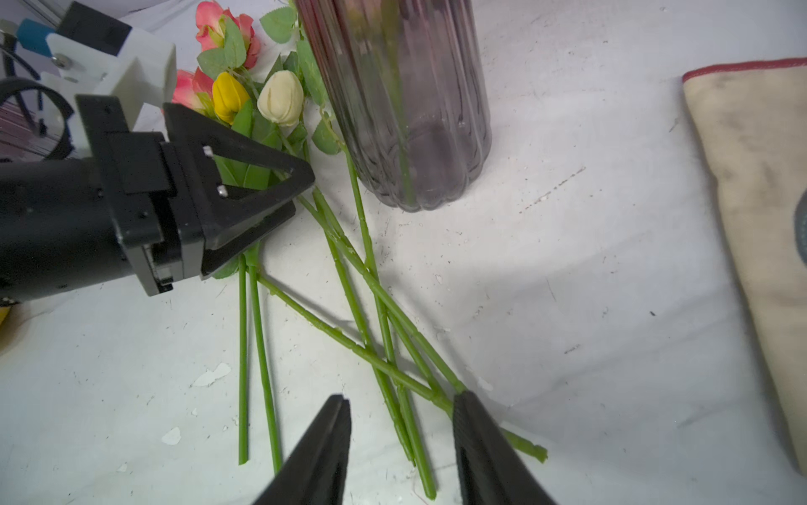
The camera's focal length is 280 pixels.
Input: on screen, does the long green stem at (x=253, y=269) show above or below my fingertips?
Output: Above
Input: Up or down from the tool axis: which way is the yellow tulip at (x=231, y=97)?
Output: Up
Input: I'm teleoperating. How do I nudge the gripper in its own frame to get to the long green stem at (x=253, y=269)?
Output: Left by 4.8 inches; down by 1.2 inches; forward by 5.4 inches
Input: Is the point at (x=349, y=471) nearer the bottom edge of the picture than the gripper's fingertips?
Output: Yes
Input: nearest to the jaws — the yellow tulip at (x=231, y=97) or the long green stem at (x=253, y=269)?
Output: Nearer: the long green stem
